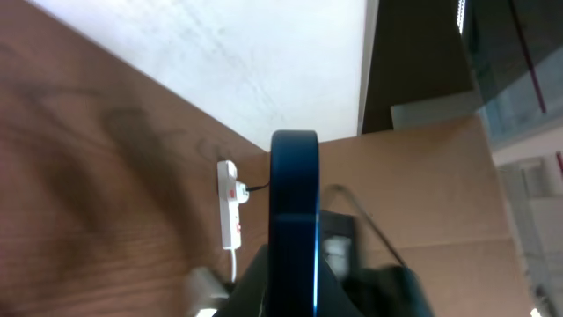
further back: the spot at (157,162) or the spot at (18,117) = spot at (157,162)
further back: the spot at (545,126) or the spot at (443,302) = spot at (545,126)
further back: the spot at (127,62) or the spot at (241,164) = spot at (241,164)
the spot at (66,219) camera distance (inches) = 11.7
